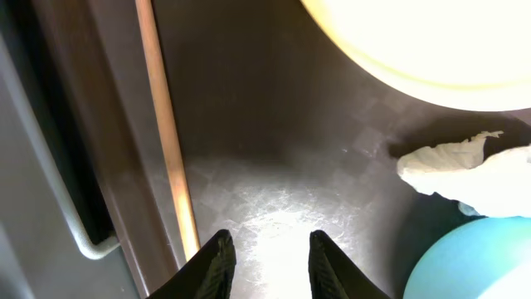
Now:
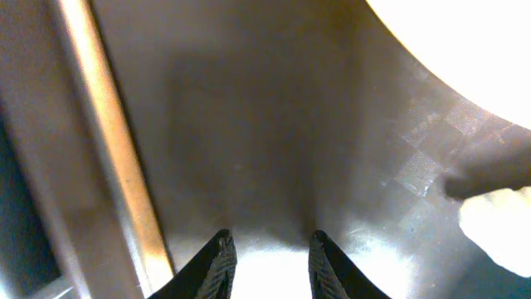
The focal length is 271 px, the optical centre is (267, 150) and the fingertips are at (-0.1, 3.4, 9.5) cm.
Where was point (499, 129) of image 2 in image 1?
[419, 106]
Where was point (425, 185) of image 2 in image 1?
[374, 149]
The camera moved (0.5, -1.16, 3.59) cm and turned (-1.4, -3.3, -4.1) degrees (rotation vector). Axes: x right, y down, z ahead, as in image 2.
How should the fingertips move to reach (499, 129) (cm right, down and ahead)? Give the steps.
In image 1: (419, 106)
Lens distortion: small
With the camera's turn undone = (419, 106) rotated by (1.4, 3.3, 4.1) degrees = (444, 109)
Disparity in x = 444 - 499 = -55 px
Pixels from centre = 444 - 267 = 177 px
Depth = (focal length · move right - pixels from centre · move ahead) / disparity = (271 · 0.5 - 177 · 3.59) / (-55) = (135.5 - 635.43) / (-55) = -499.93 / (-55) = 9.1 cm
Right of the camera = (x - centre x) · depth / focal length = (499 - 267) · 9.1 / 271 = 7.8 cm
Down from the camera = (y - centre y) · depth / focal length = (129 - 150) · 9.1 / 271 = -0.7 cm
Offset = (right, down, depth) - fingertips = (7.8, -0.7, 9.1) - (-0.1, 3.4, 9.5) = (7.9, -4.1, -0.4) cm
Between the fingers? no
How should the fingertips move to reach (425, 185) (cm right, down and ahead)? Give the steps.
In image 1: (374, 149)
Lens distortion: small
With the camera's turn undone = (374, 149) rotated by (1.4, 3.3, 4.1) degrees = (393, 151)
Disparity in y = 151 - 185 = -34 px
Pixels from centre = 151 - 150 = 1 px
Depth = (focal length · move down - pixels from centre · move ahead) / disparity = (271 · (-1.16) - 1 · 3.59) / (-34) = (-314.36 - 3.59) / (-34) = -317.95 / (-34) = 9.4 cm
Right of the camera = (x - centre x) · depth / focal length = (425 - 267) · 9.4 / 271 = 5.5 cm
Down from the camera = (y - centre y) · depth / focal length = (185 - 150) · 9.4 / 271 = 1.2 cm
Offset = (right, down, depth) - fingertips = (5.5, 1.2, 9.4) - (-0.1, 3.4, 9.5) = (5.6, -2.2, -0.1) cm
Between the fingers? no
